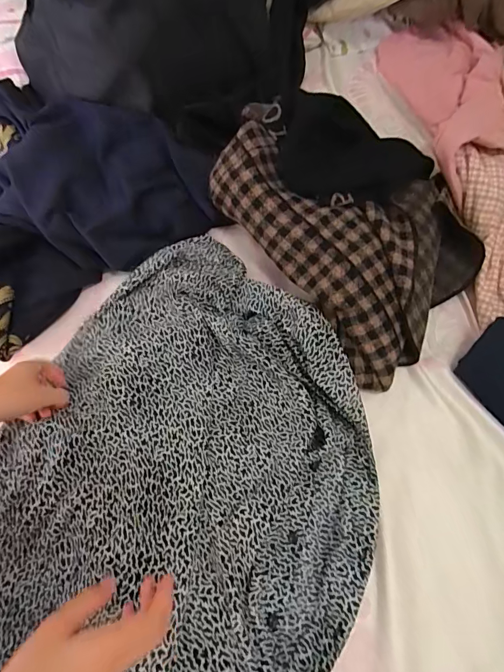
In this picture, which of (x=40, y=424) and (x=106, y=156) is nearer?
(x=40, y=424)

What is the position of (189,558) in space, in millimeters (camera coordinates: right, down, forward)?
(-69, 247, 433)

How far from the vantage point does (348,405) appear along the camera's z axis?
47.8 cm

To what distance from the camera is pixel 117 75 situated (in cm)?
54.9

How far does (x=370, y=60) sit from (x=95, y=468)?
2.765ft

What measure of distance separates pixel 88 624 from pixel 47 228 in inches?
17.82

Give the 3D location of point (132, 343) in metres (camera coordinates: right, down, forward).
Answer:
(-0.155, 0.010, 0.506)

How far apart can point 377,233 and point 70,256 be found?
424mm

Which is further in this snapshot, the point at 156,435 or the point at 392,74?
the point at 392,74

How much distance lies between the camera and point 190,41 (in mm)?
545

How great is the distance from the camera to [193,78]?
577 mm

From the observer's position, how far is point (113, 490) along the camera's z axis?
0.45 m

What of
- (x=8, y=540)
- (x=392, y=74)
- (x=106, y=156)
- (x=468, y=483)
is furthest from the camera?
(x=392, y=74)

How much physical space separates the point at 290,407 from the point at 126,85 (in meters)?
0.51

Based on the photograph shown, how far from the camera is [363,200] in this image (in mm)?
539

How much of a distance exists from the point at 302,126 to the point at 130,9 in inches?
10.48

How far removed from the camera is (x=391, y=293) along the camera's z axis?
0.50m

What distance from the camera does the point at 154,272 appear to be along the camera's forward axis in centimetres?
55.4

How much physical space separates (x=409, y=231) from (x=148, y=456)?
1.432 ft

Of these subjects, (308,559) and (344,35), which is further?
(344,35)

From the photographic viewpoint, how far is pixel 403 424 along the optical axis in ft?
1.73

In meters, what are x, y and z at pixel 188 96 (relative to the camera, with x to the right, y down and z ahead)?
(-0.094, -0.357, 0.580)

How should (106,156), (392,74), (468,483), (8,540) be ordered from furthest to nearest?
(392,74)
(106,156)
(468,483)
(8,540)
